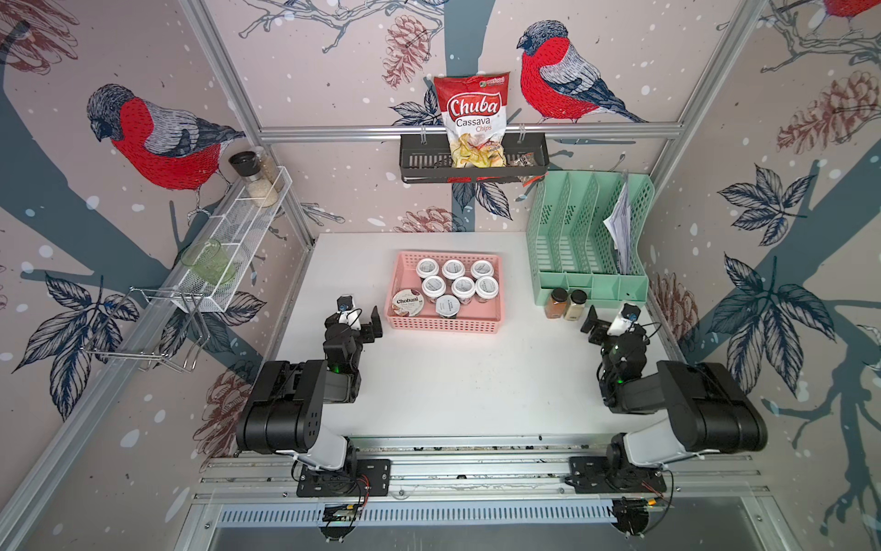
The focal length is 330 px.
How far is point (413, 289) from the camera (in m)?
1.014
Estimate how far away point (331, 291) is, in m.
1.089
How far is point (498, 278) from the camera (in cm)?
101.9
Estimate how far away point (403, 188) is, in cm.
113.9
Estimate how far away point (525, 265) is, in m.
1.154
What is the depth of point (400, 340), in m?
0.975
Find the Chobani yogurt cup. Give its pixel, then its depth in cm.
(408, 302), 99.4 cm
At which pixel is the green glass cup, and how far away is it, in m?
(207, 257), 0.703 m
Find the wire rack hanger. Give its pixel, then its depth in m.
(168, 328), 0.685 m
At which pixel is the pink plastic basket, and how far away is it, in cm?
(432, 291), 99.7 cm
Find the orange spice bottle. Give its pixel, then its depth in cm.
(552, 310), 97.7 cm
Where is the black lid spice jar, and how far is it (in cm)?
(247, 163), 79.6 cm
